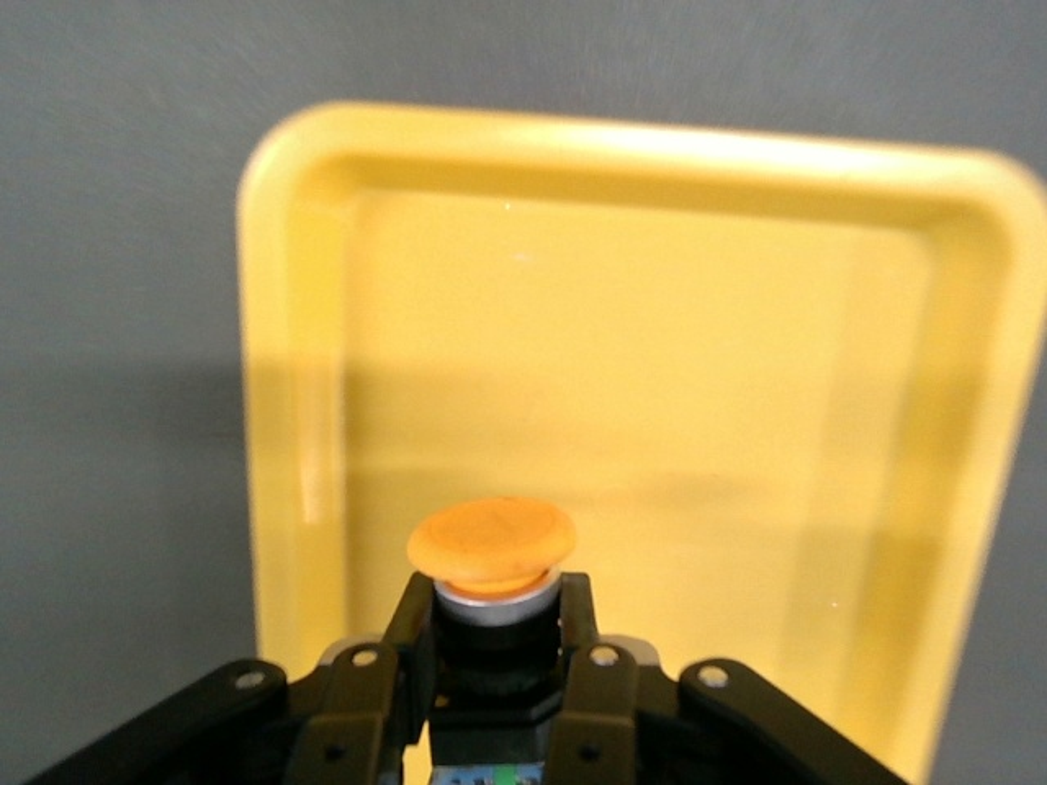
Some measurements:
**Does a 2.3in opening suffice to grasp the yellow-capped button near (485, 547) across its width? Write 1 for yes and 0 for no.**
1

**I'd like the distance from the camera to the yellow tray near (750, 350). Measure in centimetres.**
24.2cm

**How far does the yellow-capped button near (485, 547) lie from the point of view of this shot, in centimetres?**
14.0cm

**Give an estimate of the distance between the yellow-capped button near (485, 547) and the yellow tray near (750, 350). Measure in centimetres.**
14.7cm

